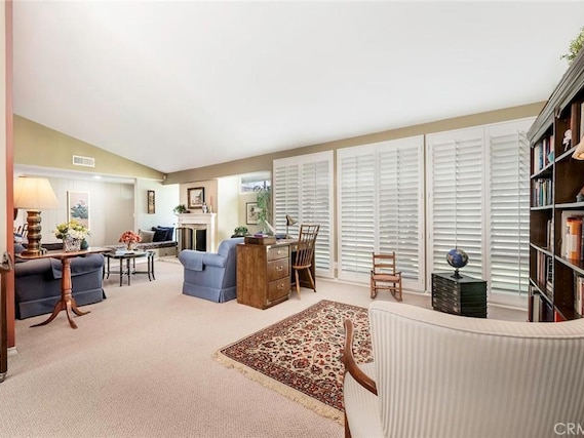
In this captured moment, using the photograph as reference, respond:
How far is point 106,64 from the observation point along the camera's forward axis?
3.70m

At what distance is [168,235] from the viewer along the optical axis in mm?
8174

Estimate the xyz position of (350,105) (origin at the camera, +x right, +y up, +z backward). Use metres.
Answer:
(0.81, 1.58, -3.94)

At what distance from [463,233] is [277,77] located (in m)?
3.25

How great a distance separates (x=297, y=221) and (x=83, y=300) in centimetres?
357

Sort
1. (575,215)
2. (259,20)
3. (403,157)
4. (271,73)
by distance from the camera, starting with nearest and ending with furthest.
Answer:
(575,215) < (259,20) < (271,73) < (403,157)

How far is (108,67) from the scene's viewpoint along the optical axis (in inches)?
148

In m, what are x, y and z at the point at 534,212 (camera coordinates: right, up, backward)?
(2.32, 0.06, -2.77)

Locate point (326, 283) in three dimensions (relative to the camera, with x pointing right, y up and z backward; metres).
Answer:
(0.61, -1.13, -4.96)

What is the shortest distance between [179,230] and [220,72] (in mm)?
5543

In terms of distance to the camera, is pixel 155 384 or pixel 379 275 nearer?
pixel 155 384

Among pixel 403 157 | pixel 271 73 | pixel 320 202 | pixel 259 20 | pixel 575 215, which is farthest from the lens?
pixel 320 202

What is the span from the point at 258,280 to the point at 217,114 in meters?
2.84

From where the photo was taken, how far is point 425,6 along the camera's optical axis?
237 centimetres

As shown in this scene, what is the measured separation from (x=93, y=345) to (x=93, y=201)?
744 cm

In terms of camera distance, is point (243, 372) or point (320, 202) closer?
point (243, 372)

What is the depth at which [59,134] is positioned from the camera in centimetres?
609

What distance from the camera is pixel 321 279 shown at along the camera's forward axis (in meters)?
5.22

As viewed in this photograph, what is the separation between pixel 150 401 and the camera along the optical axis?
5.93 feet

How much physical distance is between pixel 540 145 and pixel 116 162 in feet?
26.7

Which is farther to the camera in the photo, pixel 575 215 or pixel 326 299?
pixel 326 299

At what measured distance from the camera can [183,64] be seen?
11.4 ft

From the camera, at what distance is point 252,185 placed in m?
7.73
